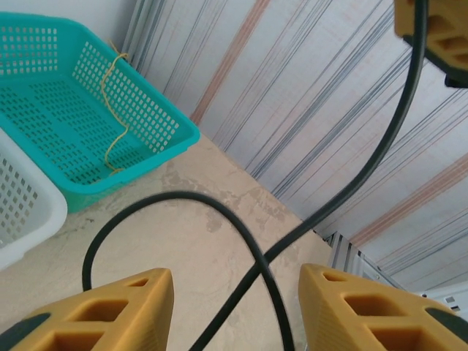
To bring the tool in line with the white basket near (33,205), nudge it left.
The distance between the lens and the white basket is 11.9 in.
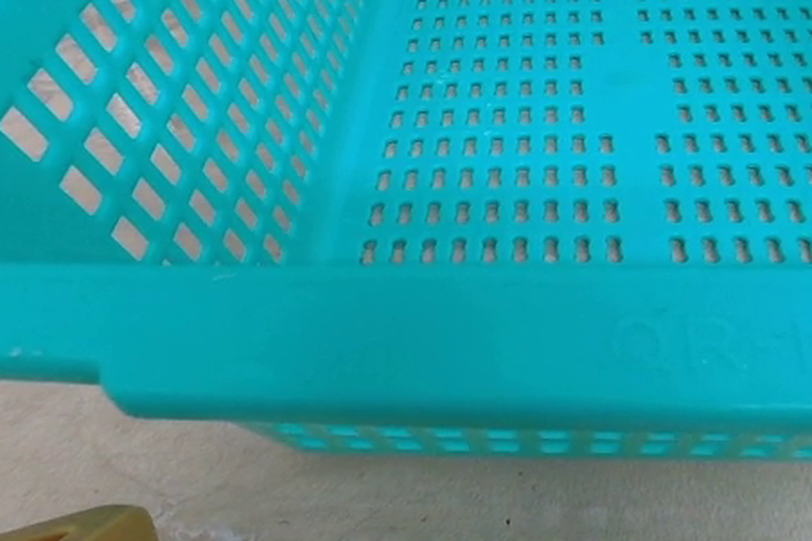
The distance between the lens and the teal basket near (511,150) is 9.1 in.
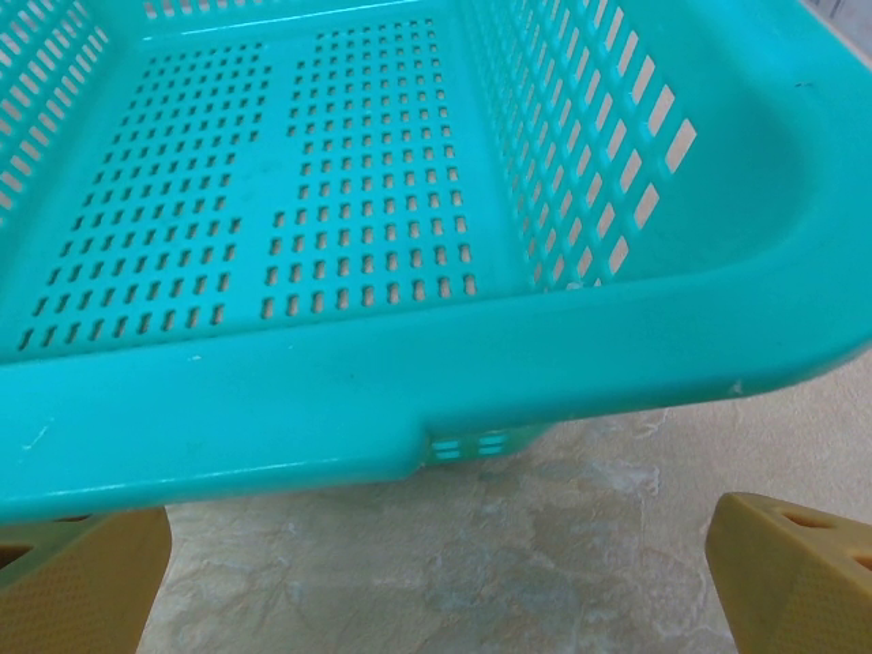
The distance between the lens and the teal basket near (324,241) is 8.3 in.
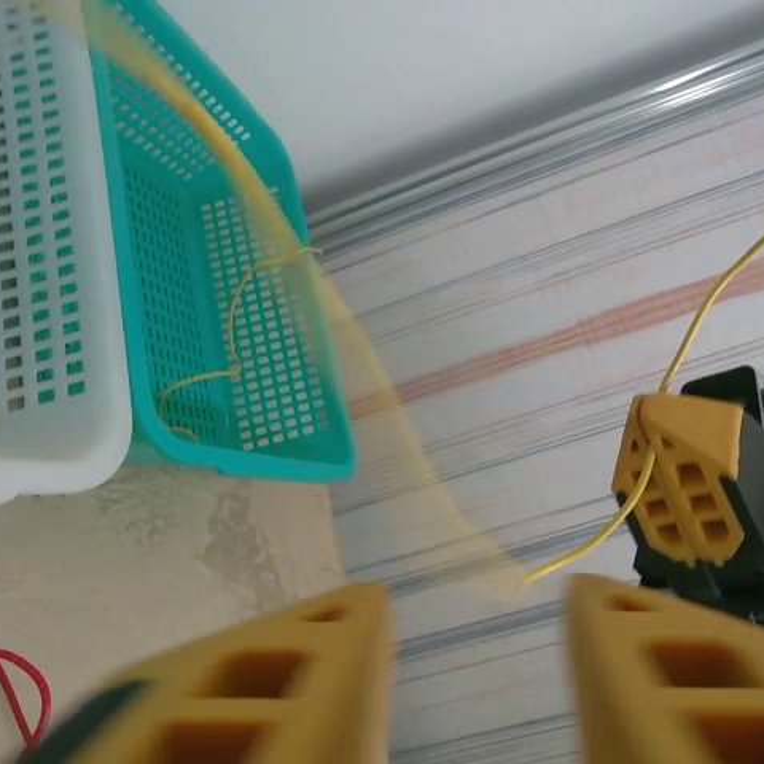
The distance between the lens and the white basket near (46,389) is 11.2 in.
